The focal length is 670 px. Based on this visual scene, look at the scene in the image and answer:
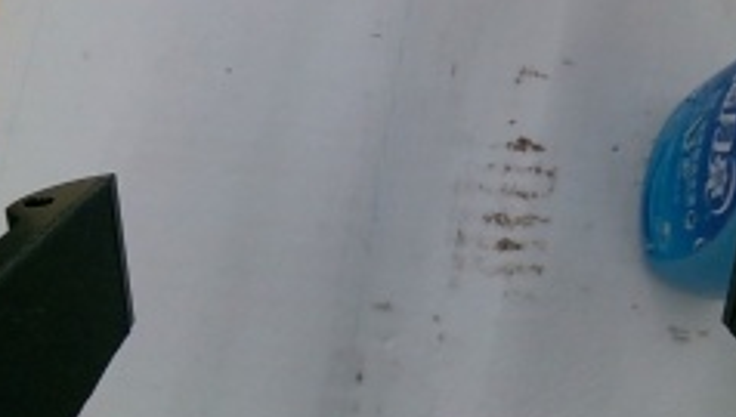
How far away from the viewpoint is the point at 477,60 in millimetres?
305

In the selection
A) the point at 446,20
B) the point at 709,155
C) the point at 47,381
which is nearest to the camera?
the point at 47,381

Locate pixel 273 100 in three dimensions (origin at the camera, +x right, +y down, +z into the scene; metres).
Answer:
(-0.044, -0.050, 0.310)

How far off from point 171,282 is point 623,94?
22.0cm

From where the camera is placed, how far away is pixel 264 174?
1.002 feet

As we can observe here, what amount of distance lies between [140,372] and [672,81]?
0.270 m

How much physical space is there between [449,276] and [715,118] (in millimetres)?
122

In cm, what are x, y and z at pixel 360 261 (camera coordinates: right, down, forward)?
(-0.3, 2.3, 29.7)

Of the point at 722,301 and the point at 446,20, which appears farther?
the point at 446,20

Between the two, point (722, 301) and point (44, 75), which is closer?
point (722, 301)

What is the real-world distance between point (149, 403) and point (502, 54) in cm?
22.2

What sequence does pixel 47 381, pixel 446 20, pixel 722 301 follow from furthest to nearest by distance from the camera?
1. pixel 446 20
2. pixel 722 301
3. pixel 47 381

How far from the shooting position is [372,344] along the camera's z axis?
0.292m

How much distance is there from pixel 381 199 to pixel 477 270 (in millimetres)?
52

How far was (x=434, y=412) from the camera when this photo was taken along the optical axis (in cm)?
28.7

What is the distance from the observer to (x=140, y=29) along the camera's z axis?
31.9 centimetres

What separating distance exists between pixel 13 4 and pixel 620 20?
292 mm

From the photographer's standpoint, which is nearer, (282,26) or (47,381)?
(47,381)

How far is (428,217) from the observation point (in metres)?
0.298

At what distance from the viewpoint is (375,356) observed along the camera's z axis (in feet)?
0.956

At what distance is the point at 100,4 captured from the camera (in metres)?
0.322

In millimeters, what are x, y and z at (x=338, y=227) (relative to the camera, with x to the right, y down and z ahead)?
(-13, 8, 300)

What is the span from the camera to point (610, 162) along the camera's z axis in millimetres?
295
